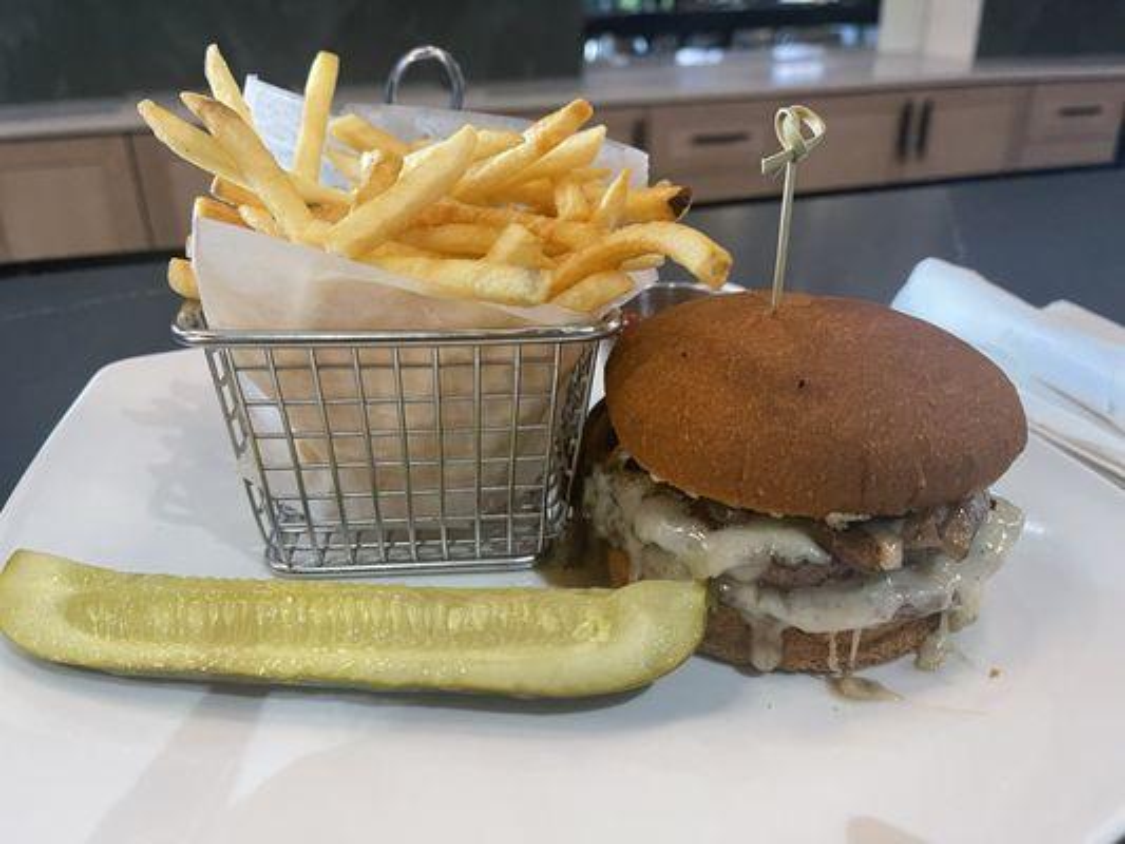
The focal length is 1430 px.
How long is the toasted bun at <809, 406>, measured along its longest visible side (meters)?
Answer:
0.106
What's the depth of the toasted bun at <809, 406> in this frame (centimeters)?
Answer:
35.6
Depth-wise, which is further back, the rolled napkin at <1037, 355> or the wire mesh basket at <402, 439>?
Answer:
rolled napkin
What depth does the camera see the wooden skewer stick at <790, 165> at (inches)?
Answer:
14.6
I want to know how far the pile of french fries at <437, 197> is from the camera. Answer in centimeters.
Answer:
36.5
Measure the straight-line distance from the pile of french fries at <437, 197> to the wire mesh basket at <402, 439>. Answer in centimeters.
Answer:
7.0
